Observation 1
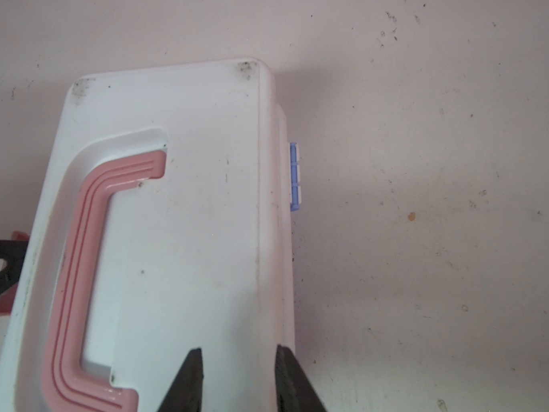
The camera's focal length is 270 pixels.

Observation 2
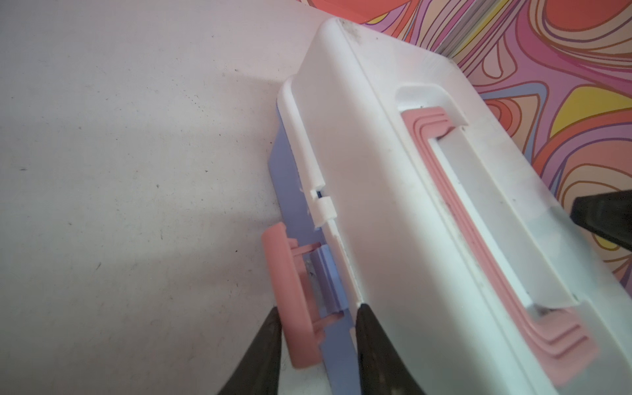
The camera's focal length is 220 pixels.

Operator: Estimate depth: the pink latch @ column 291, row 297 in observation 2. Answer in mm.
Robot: approx. 85 millimeters
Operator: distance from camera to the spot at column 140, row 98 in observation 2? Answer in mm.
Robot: approx. 192 millimeters
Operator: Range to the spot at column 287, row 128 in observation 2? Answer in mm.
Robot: approx. 145 millimeters
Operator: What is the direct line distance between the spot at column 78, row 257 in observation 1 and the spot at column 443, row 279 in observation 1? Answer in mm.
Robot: approx. 274 millimeters
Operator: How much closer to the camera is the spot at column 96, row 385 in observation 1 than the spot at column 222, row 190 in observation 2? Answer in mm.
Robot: 68 millimeters
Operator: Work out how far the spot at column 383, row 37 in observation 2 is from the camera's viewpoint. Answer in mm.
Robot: approx. 140 millimeters
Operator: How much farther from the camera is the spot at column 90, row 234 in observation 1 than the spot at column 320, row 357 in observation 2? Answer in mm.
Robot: 68 millimeters
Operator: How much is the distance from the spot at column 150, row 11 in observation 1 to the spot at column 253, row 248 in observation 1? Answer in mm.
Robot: approx. 401 millimeters
